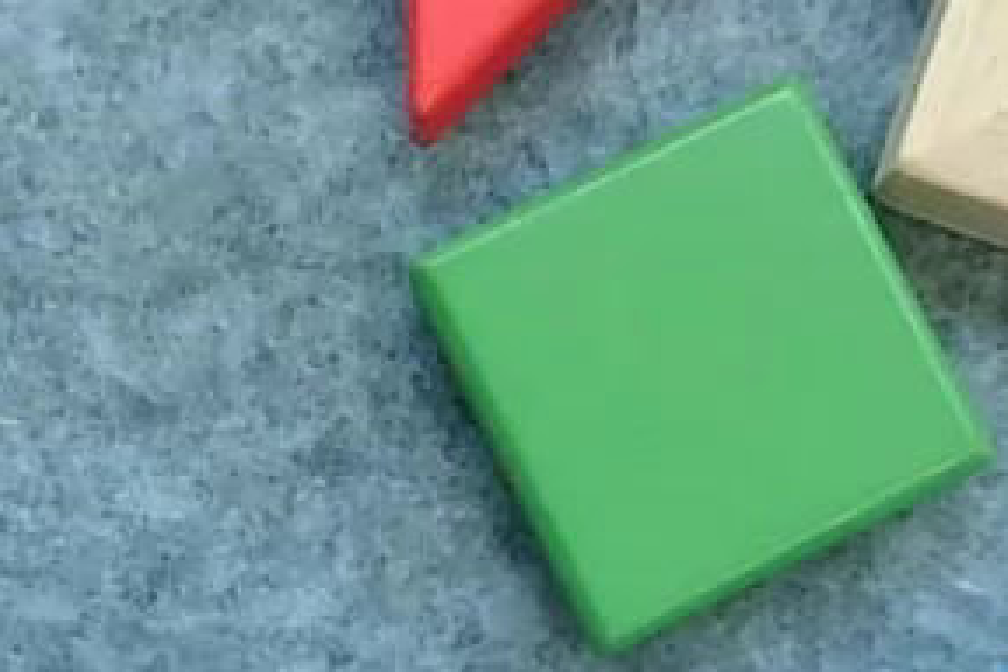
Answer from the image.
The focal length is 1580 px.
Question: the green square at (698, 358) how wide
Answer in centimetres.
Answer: approx. 3.5 cm

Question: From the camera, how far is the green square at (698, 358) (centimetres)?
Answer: approx. 12.5 cm

